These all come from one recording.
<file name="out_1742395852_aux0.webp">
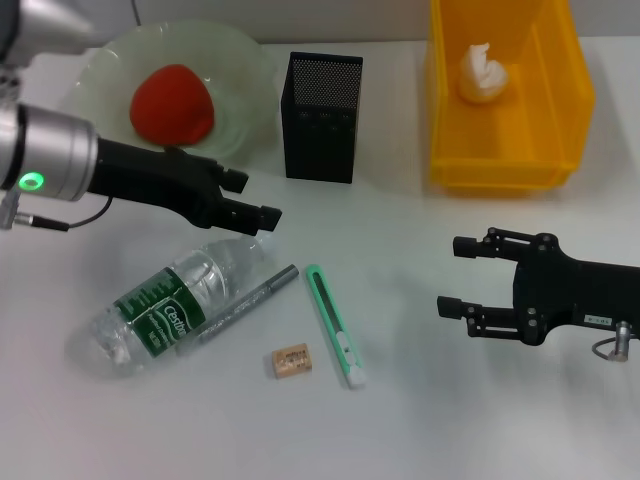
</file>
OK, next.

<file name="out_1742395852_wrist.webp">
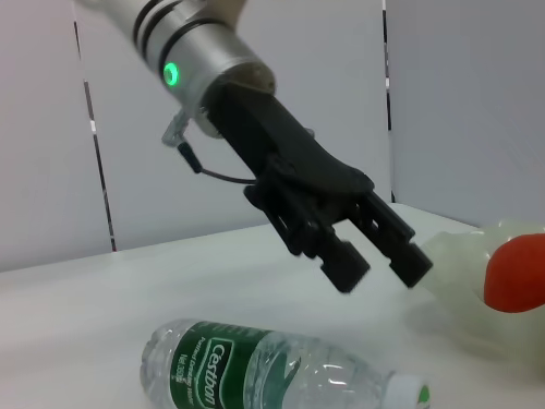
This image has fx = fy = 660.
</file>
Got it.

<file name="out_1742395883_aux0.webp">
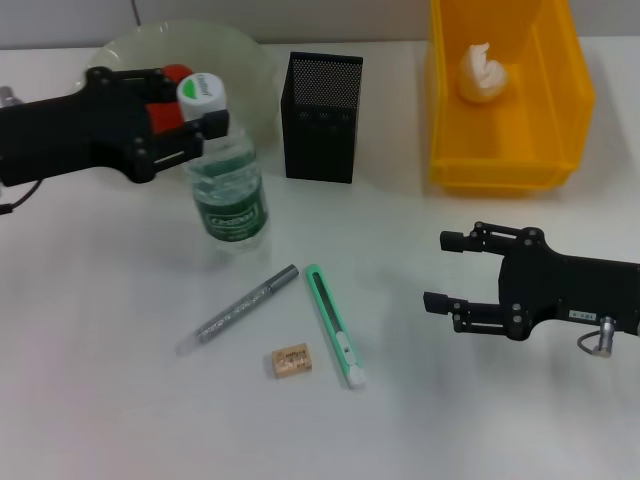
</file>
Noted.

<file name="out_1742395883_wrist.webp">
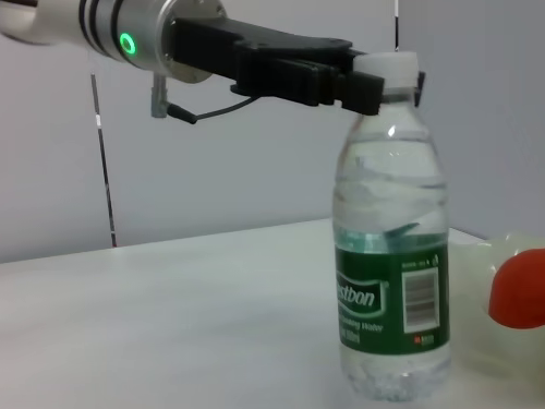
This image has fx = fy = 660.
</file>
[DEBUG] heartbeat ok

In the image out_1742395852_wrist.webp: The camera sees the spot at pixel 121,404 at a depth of 453 mm.
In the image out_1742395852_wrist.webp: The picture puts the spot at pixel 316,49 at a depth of 896 mm.
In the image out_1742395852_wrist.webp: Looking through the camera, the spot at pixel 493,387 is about 423 mm away.
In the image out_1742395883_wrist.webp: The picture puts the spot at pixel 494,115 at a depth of 741 mm.
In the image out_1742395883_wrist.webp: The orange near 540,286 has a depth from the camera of 463 mm.
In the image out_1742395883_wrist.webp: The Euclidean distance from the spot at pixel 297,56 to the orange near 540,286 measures 253 mm.
